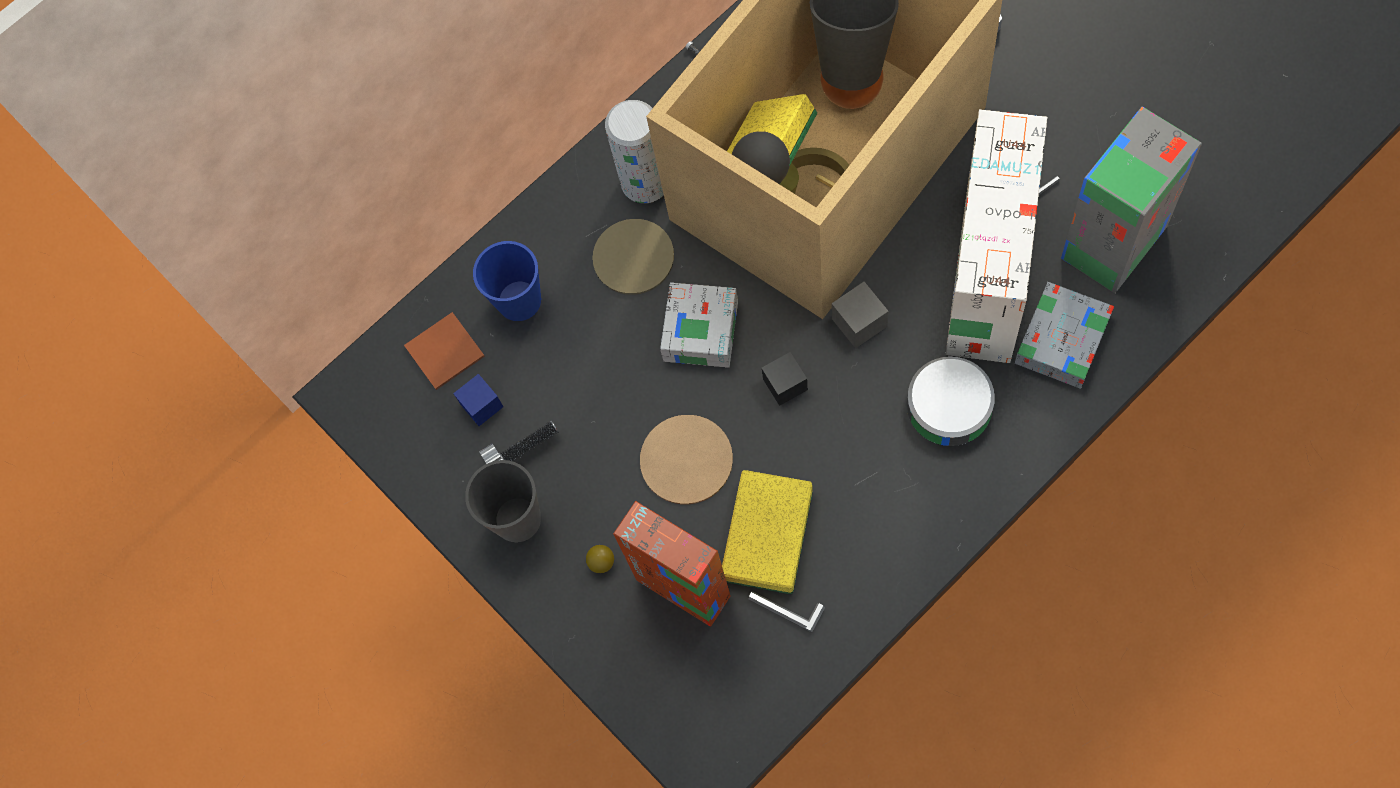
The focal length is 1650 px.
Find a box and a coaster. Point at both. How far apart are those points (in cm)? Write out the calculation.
Box: at (699, 324), depth ≈ 167.1 cm
Coaster: at (633, 256), depth ≈ 173.9 cm
Gap in the image plane ≈ 10.2 cm
Depth gap = 173.9 - 167.1 = 6.8 cm
Total distance = √(gap in the image plane² + depth gap²) = √(10.2² + 6.8²) = 12.3 cm
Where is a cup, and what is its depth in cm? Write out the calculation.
Location: (504, 500)
Edge pixels: (472, 475), (540, 521)
Size in pixels = √((540 - 472)² + (521 - 475)²) = 82 px
Actual size ≈ 7.9 cm
Depth = focal length × actual size / size in pixels = 1650 × 7.9 / 82 = 159.0 cm
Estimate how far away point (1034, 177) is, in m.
1.558
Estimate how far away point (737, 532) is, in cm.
160.1
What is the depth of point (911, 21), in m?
1.693
